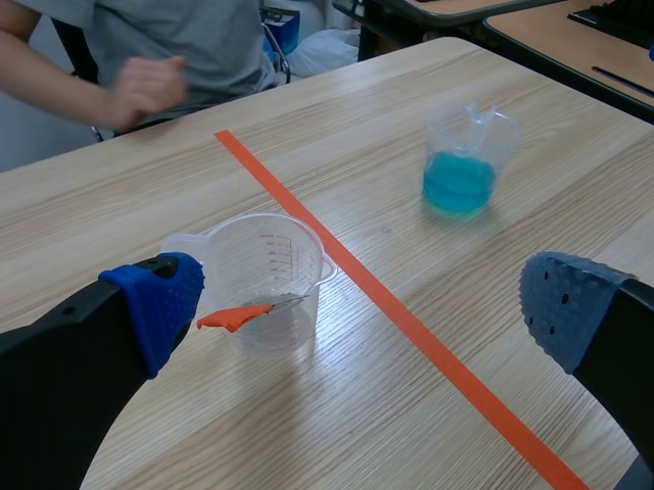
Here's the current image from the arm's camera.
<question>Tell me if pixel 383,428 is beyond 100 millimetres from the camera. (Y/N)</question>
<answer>Y.</answer>
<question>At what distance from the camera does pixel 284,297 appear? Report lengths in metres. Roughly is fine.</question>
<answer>0.36 metres.</answer>
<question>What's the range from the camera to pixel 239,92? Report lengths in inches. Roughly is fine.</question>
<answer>33 inches.</answer>
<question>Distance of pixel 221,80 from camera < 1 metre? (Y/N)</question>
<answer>Y.</answer>
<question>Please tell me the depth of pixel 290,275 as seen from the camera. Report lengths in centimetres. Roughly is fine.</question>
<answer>35 centimetres.</answer>
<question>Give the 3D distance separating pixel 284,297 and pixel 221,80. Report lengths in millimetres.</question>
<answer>609 millimetres.</answer>
